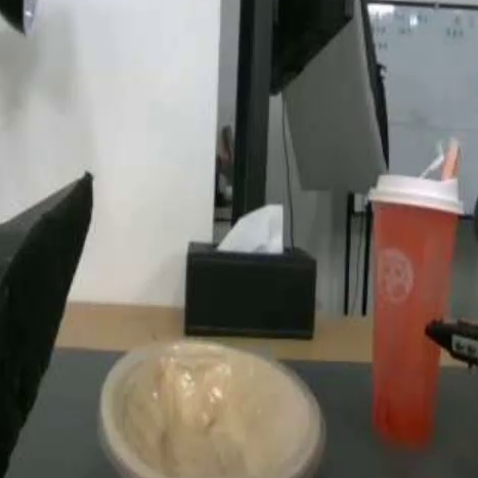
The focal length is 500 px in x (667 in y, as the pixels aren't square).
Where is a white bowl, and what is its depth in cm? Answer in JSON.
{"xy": [212, 429], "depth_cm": 40.9}
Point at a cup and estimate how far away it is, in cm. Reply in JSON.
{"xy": [417, 212], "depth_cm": 44.0}
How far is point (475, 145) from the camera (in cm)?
275.4
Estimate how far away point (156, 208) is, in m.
0.88
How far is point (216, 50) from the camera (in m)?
0.88
